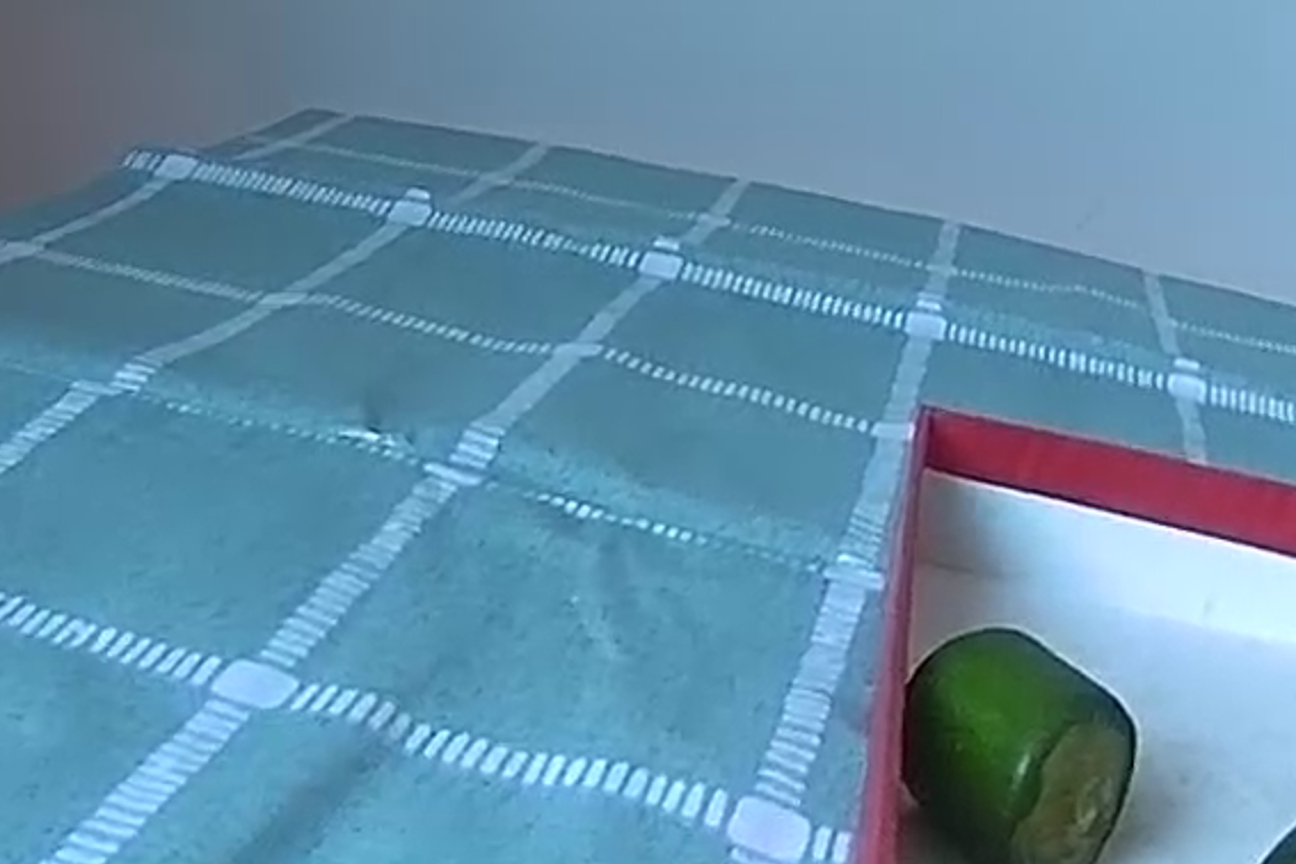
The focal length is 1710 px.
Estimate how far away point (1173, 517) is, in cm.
34.9
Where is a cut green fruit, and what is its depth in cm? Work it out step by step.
Position in the image: (1016, 744)
Edge pixels: (950, 844), (1078, 668)
Size in the image = √((1078 - 950)² + (844 - 668)²) = 218 px
Real size ≈ 3.4 cm
Distance from the camera = focal length · real size / size in the image = 1710 · 3.4 / 218 = 26.7 cm
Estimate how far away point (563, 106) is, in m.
0.888
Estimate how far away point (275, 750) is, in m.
0.275
